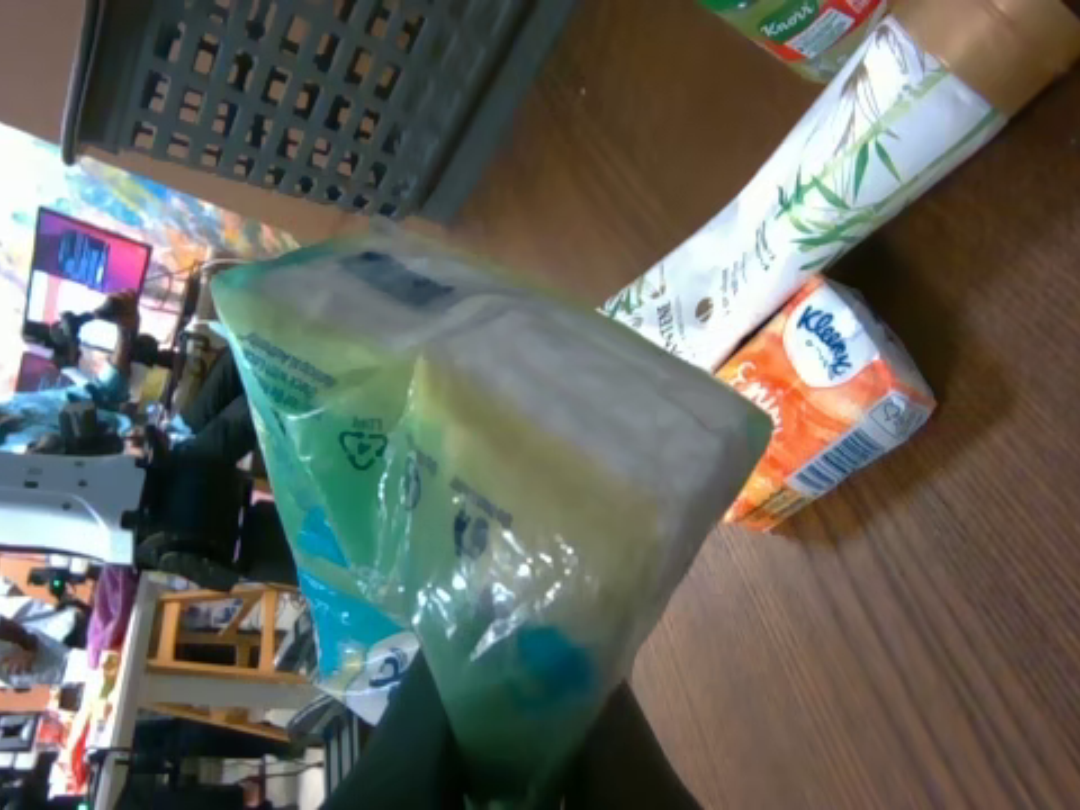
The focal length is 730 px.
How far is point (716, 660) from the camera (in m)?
0.264
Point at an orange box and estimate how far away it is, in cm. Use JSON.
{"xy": [824, 370], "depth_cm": 22.9}
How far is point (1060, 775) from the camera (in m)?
0.170
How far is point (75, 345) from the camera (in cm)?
219.1
